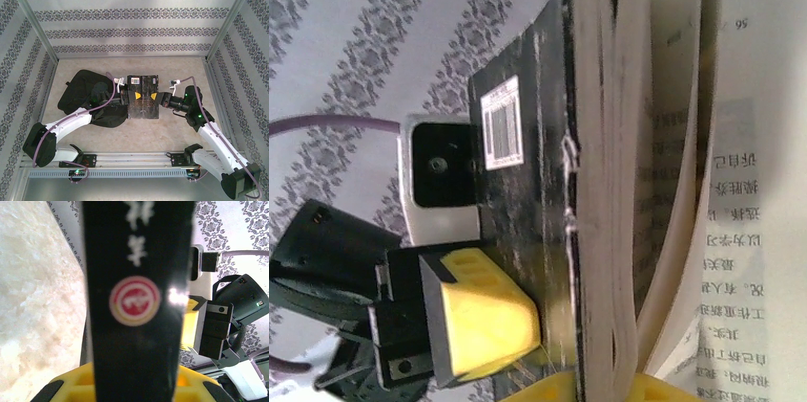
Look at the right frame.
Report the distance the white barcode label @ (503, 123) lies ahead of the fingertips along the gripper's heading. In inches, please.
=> I'd say 3.0 inches.
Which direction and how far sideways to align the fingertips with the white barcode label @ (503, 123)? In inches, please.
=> 1.3 inches left.
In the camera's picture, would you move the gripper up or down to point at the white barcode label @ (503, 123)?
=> Up.
